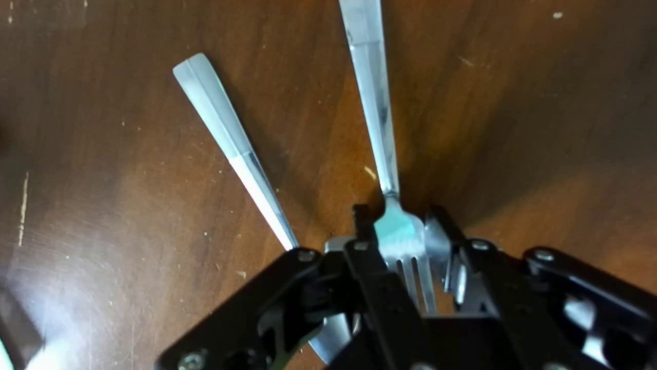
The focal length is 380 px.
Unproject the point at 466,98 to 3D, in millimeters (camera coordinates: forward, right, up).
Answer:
(162, 58, 38)

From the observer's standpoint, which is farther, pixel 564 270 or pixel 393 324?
pixel 564 270

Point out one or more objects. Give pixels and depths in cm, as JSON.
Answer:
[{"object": "spoon", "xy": [233, 141], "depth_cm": 16.6}, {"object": "fork", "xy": [372, 103], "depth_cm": 16.1}]

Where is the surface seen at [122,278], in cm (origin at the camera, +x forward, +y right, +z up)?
(18.4, -10.2, -4.4)

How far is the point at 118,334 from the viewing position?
0.628ft

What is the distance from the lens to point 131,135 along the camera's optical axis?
16.9 cm

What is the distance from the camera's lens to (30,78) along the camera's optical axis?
164mm

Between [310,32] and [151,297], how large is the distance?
14.7 cm

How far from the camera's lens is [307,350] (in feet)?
0.620

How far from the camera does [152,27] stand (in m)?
0.158

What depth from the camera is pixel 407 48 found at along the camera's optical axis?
158 millimetres

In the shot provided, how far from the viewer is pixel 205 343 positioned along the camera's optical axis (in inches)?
3.34

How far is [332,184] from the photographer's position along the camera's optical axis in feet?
0.562

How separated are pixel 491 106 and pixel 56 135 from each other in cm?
19.3

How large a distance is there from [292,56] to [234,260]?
0.098m

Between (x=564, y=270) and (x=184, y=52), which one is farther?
(x=184, y=52)

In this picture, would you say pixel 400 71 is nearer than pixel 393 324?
No

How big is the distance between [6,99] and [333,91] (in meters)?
0.144
